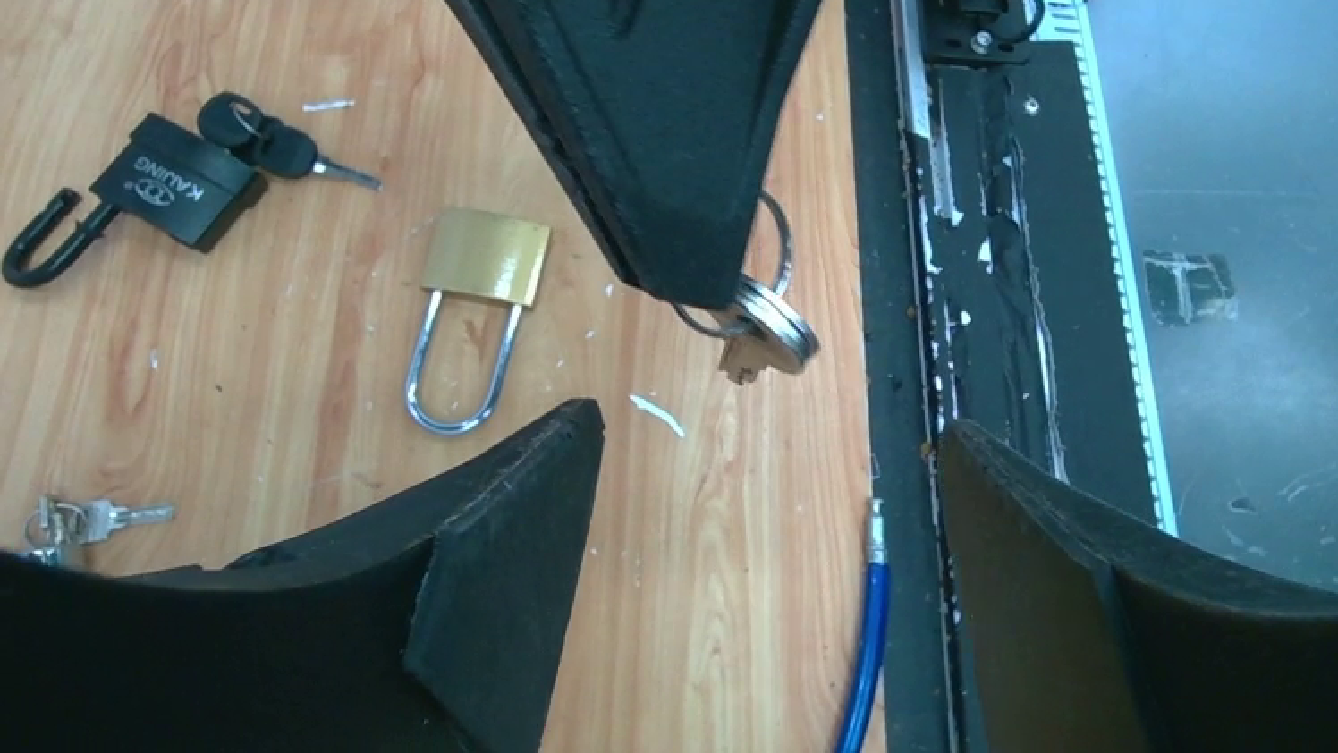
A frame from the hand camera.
<question>If a spotlight sweeping sideways lit the brass padlock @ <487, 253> first and then the thin silver key @ <108, 516>, which way was it moving, right or left?</question>
<answer>left</answer>
<question>Tearing strips off a print of this image starting at its top, which of the brass padlock or the thin silver key @ <108, 516> is torn away first?</question>
<answer>the brass padlock</answer>
<question>Trading the positions of the thin silver key @ <108, 516> and the brass padlock, which of them, the thin silver key @ <108, 516> or the brass padlock, moves to the left?</question>
<answer>the brass padlock</answer>
